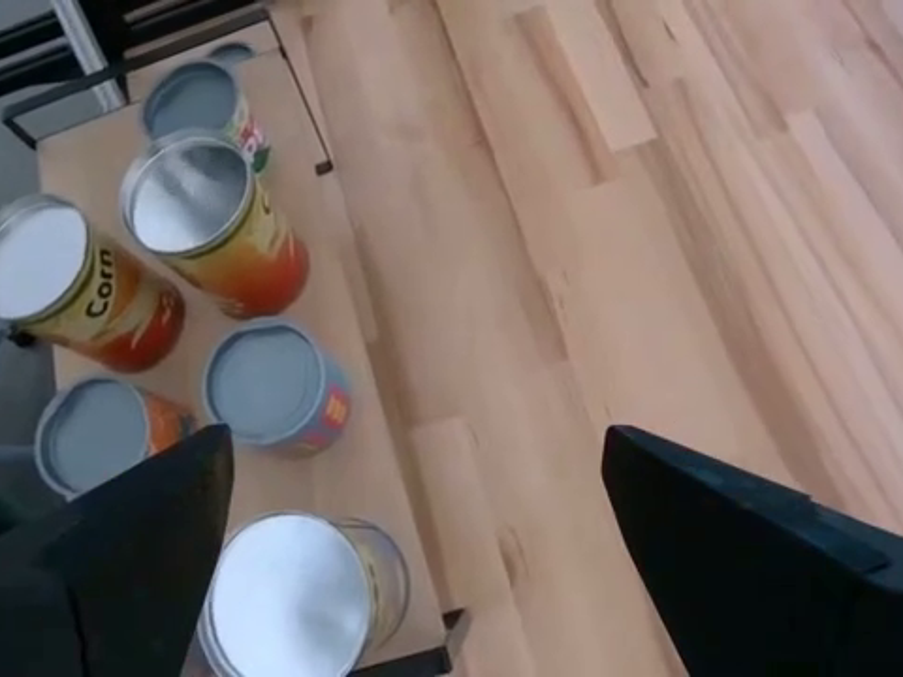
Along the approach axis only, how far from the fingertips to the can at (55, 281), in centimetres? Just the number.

18.9

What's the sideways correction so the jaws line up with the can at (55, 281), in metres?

0.160 to the left

